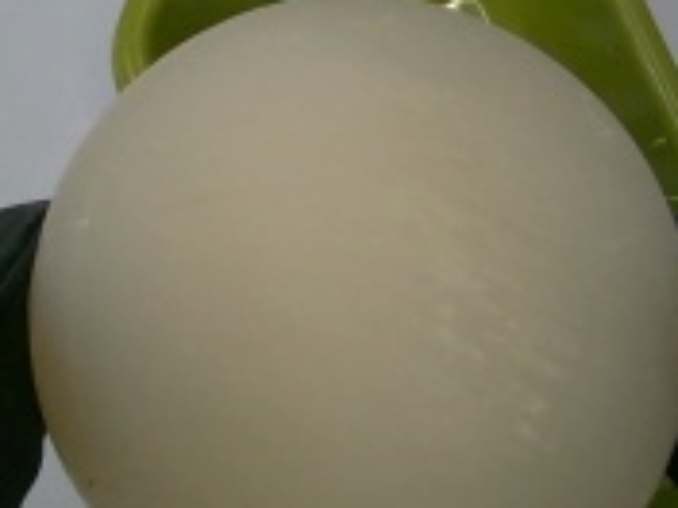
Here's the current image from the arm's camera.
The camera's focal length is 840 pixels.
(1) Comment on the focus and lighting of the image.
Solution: Blurry and rather dim.
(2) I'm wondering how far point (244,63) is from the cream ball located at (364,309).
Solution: roughly 2.5 centimeters
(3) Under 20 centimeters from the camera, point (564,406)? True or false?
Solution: true
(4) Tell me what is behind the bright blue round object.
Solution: The round object is off-white, not bright blue, and a shiny green item is behind it.
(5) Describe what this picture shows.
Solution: A large, smooth, off-white rounded object fills most of the view, with a shiny green item behind it, a pale surface and a dark shape at the left edge.
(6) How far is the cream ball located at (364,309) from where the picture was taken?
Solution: roughly 7.1 centimeters
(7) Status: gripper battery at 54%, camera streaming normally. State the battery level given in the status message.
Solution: The gripper battery is at 54%.
